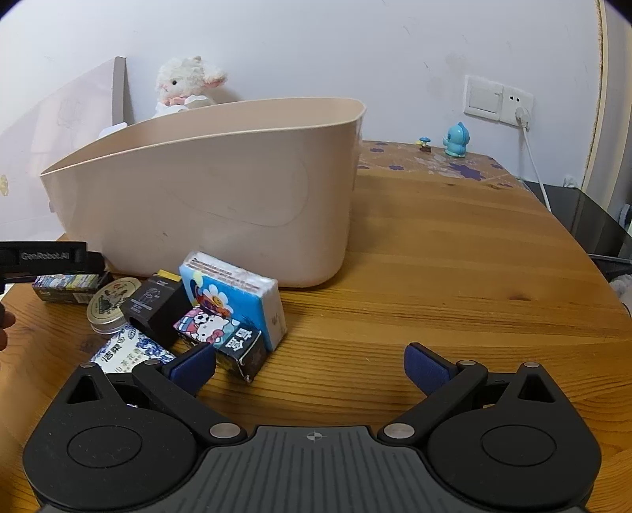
I'd like the distance from the camera to the Hello Kitty box located at (219, 333).
0.158m.
depth of the spot at (190, 53)
0.466m.
Calculate the distance from the Hello Kitty box located at (219, 333) to the spot at (182, 210).
0.078m.
Depth estimate for the spot at (235, 118), please.
0.302m.
